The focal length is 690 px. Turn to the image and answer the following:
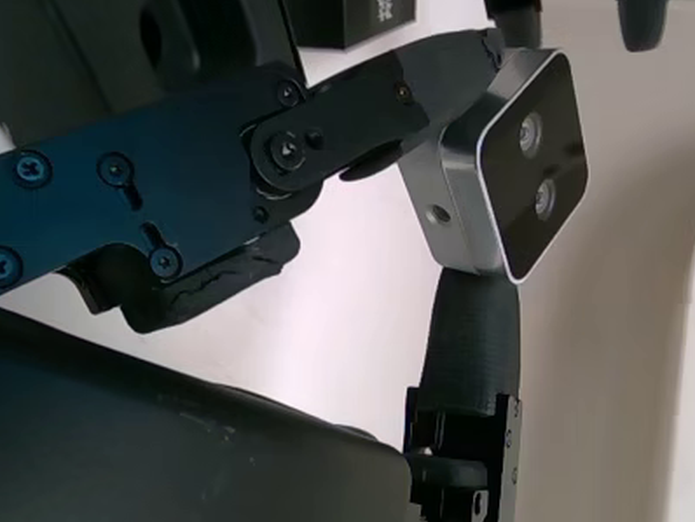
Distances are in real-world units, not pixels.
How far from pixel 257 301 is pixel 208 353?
4.2 centimetres

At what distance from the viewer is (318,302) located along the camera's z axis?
389 mm

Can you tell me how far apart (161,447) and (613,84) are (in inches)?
39.27

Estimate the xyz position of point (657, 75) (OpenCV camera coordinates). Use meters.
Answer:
(0.417, -0.249, 0.917)

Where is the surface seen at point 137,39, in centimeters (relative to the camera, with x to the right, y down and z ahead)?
(-4.9, -5.2, 16.3)

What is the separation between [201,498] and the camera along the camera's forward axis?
0.221ft

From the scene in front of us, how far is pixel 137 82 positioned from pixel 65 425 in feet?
0.407

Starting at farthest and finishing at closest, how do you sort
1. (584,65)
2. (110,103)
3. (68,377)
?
(584,65) > (110,103) > (68,377)

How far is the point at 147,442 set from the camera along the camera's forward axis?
0.063 m

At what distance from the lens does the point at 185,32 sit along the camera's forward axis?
18.2 cm

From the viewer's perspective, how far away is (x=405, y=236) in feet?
1.757

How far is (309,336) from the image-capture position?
1.269 ft

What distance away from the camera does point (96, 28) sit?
5.95 inches

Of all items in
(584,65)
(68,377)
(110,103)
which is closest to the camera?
(68,377)

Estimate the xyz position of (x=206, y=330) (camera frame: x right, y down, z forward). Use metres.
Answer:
(-0.058, 0.029, 0.284)

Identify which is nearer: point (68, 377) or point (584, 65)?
point (68, 377)

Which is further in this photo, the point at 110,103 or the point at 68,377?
the point at 110,103

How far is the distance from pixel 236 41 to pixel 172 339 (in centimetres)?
11.6

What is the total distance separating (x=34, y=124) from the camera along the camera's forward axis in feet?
0.563

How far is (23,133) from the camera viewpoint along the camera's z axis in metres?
0.176

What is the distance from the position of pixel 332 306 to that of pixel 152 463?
0.348m
